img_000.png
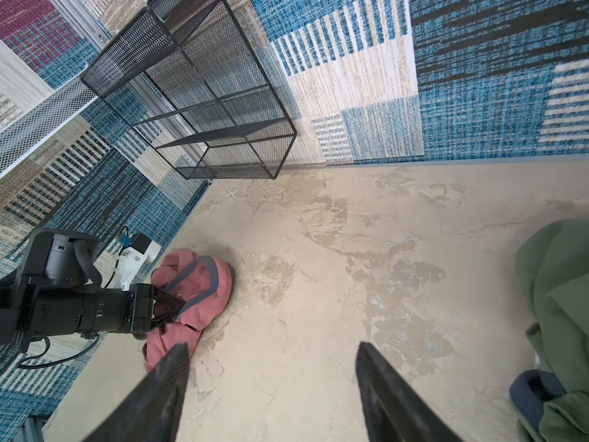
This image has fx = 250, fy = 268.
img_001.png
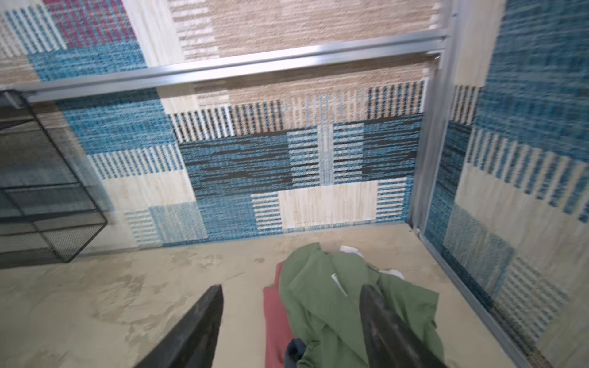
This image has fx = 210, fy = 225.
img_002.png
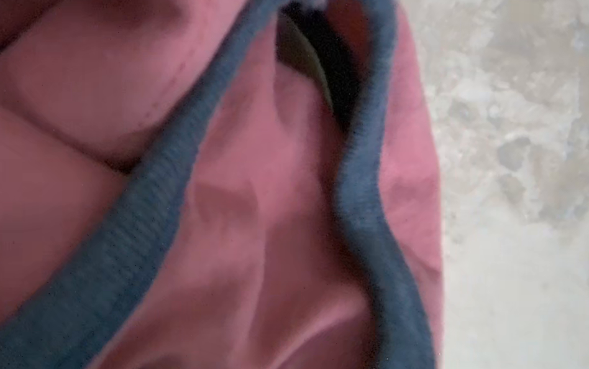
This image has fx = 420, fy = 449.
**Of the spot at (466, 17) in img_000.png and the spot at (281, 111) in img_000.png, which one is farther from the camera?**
The spot at (281, 111) in img_000.png.

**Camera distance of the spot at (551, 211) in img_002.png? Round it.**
21 cm.

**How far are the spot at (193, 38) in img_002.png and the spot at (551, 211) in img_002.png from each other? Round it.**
18 cm.

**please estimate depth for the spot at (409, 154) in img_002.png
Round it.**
11 cm.

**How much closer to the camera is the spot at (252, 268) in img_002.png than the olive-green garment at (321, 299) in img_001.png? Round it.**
20 cm.

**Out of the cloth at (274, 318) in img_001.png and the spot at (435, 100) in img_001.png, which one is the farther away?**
The spot at (435, 100) in img_001.png.

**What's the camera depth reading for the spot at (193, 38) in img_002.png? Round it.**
7 cm.

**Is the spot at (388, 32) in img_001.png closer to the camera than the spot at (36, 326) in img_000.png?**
No.

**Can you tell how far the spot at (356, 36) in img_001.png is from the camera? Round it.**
38 cm.

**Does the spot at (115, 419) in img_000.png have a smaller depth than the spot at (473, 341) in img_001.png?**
Yes.

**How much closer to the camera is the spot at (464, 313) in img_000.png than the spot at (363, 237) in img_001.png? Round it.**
20 cm.

